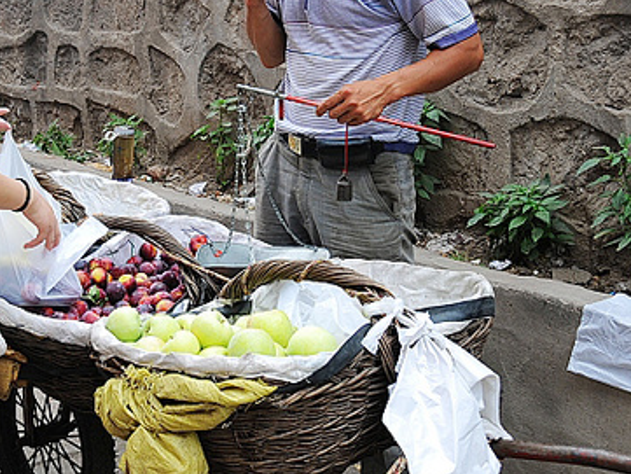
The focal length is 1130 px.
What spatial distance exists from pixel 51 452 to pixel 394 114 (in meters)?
1.48

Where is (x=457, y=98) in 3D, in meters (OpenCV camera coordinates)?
(0.54, -0.52, 4.31)

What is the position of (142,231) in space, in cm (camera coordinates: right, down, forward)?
(-48, -1, 311)

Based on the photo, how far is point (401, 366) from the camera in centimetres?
247

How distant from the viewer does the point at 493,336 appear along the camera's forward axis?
3.64 m

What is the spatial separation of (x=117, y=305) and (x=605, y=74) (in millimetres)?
1902

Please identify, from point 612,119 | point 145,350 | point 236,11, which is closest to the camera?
point 145,350

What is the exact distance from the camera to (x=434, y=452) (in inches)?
93.4

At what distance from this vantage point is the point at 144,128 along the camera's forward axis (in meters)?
5.99

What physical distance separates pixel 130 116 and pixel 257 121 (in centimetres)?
113

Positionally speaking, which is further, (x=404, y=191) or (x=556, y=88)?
(x=556, y=88)

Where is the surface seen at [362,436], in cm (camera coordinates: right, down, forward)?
(11, 45, 257)

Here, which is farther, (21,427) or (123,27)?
(123,27)

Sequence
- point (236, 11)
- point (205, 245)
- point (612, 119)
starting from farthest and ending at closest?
point (236, 11)
point (612, 119)
point (205, 245)

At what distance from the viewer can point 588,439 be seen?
3.39m

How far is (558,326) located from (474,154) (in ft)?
3.44

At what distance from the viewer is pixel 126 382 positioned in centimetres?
250

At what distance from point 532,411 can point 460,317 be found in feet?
3.13

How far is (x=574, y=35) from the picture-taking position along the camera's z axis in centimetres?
394

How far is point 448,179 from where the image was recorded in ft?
14.4

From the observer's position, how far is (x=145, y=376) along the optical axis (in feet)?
8.07

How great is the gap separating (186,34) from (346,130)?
260cm
